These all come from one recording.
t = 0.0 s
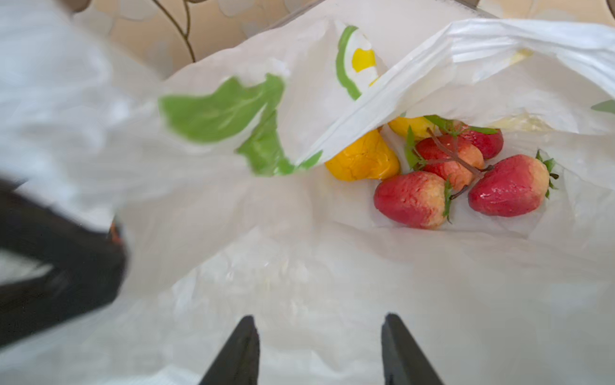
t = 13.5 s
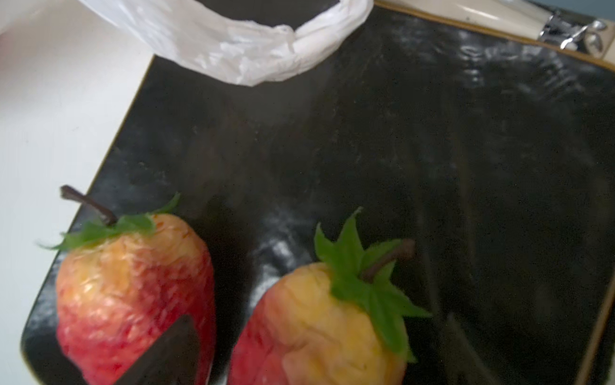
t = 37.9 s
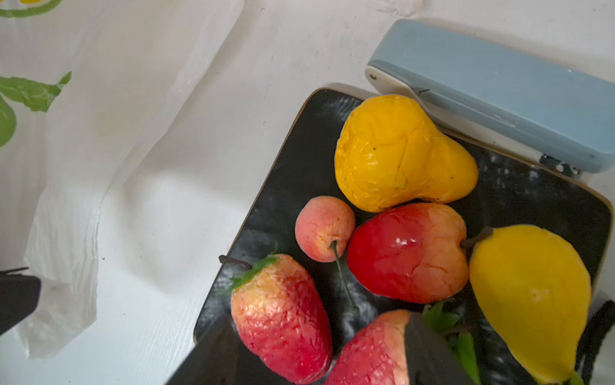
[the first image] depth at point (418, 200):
302 mm.
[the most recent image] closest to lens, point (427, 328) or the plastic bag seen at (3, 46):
Point (427, 328).
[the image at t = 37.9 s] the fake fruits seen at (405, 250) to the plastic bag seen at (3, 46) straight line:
259 mm.
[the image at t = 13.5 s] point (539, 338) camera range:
104 mm.
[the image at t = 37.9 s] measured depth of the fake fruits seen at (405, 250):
172 mm.
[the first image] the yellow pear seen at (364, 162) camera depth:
326 mm.
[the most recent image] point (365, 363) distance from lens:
170 mm.
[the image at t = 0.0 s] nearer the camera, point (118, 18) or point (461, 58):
Point (461, 58).
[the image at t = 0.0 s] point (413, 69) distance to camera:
125 mm.
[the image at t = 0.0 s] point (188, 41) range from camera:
502 mm.
